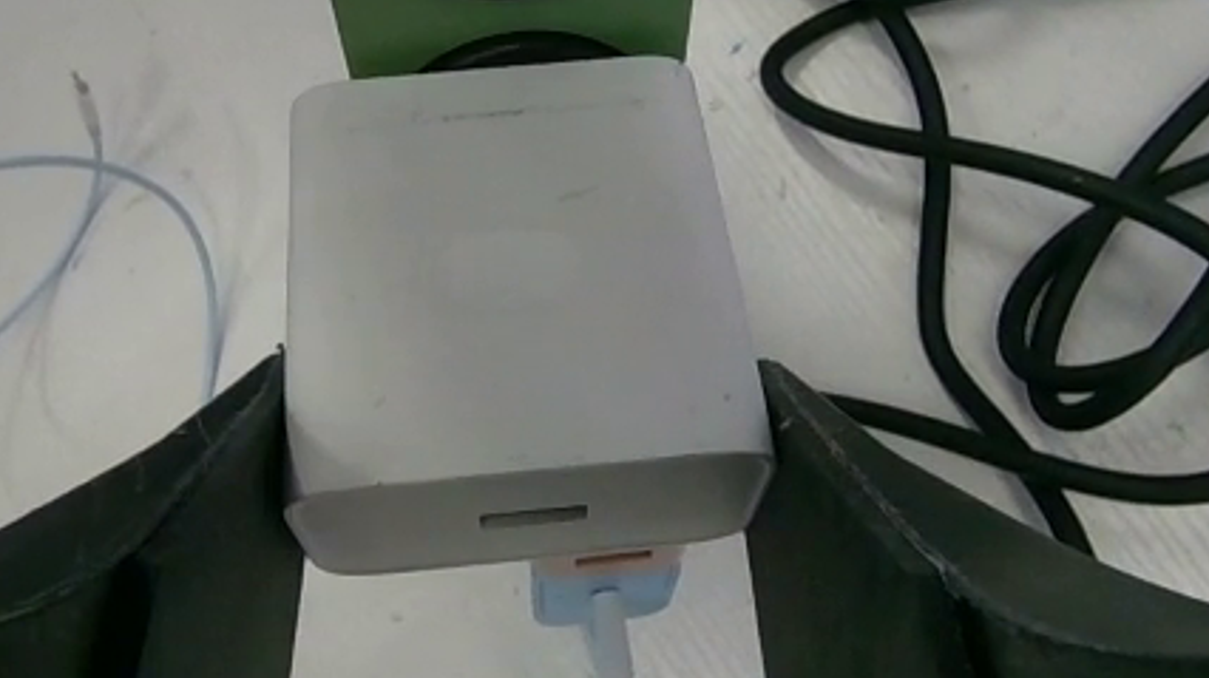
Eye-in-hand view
<question>In a camera frame with z pointing forward, is the z-offset from the pale blue connector to the white plug positive or negative?</question>
<answer>Negative</answer>
<question>If the robot must leave behind whichever item appears nearer the bottom of the photo, which of the white plug or the pale blue connector does it take?</question>
<answer>The white plug</answer>
